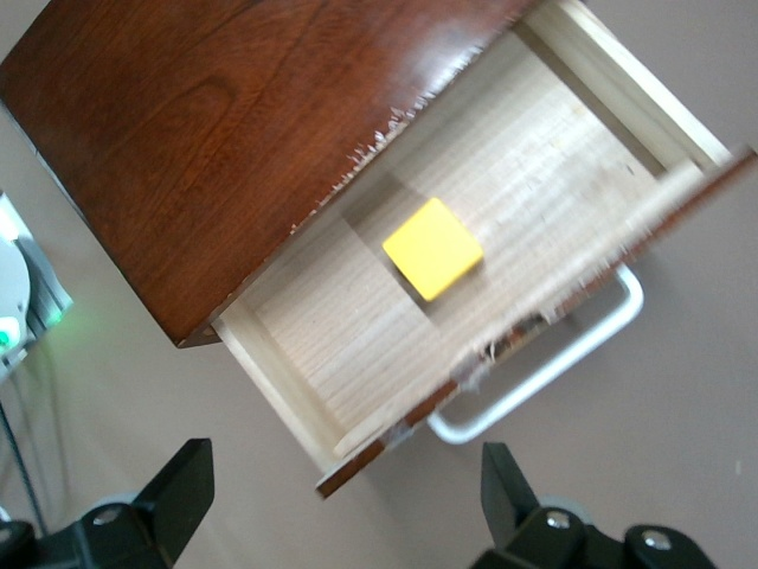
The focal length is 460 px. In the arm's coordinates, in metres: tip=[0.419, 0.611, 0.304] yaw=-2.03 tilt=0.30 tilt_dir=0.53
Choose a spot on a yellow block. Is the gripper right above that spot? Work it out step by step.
Yellow block: at (431, 249)
Where the gripper would land: (427, 377)
Error right in the image: about 0.012 m
Error up in the image: about 0.089 m
Image right, in the arm's axes = (cos(yaw), sin(yaw)) = (cos(-2.03), sin(-2.03)) = (-0.443, -0.896)
Image up, in the arm's axes = (-sin(yaw), cos(yaw)) = (0.896, -0.443)
Move = error right * image right + error up * image up = 0.012 * (-0.443, -0.896) + 0.089 * (0.896, -0.443) = (0.074, -0.050) m
New position = tip + move = (0.419, 0.611) + (0.074, -0.050) = (0.493, 0.561) m
Length of the move = sqrt(0.074^2 + (-0.050)^2) = 0.089 m
Lined up (within 0.02 m)? 0.089 >= 0.02, so no
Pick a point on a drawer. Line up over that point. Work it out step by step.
Drawer: at (533, 155)
Where the gripper would land: (427, 377)
Error right in the image: about 0.080 m
Error up in the image: about 0.160 m
Image right, in the arm's axes = (cos(yaw), sin(yaw)) = (cos(-2.03), sin(-2.03)) = (-0.443, -0.896)
Image up, in the arm's axes = (-sin(yaw), cos(yaw)) = (0.896, -0.443)
Move = error right * image right + error up * image up = 0.080 * (-0.443, -0.896) + 0.160 * (0.896, -0.443) = (0.108, -0.143) m
New position = tip + move = (0.419, 0.611) + (0.108, -0.143) = (0.527, 0.468) m
Length of the move = sqrt(0.108^2 + (-0.143)^2) = 0.179 m
Lined up already (within 0.02 m)? 0.179 >= 0.02, so no
